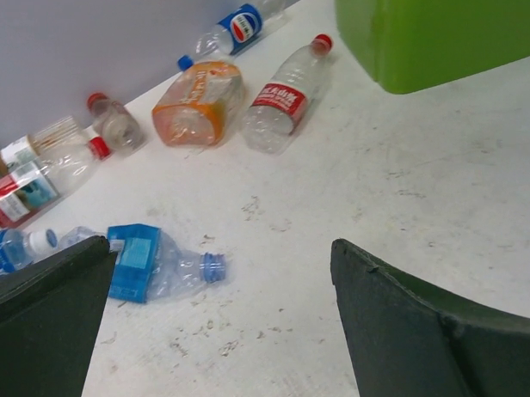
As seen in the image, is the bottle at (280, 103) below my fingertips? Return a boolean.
False.
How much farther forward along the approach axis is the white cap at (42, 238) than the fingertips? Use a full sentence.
The white cap at (42, 238) lies ahead of the gripper tips, along the gripper axis, by 17.7 cm.
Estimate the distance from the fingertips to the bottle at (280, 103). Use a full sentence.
Distance from the claw tips to the bottle at (280, 103) is estimated at 38.9 cm.
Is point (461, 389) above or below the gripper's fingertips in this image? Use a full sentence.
In the image, point (461, 389) is below the gripper's fingertips.
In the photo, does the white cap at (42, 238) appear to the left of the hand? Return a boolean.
true
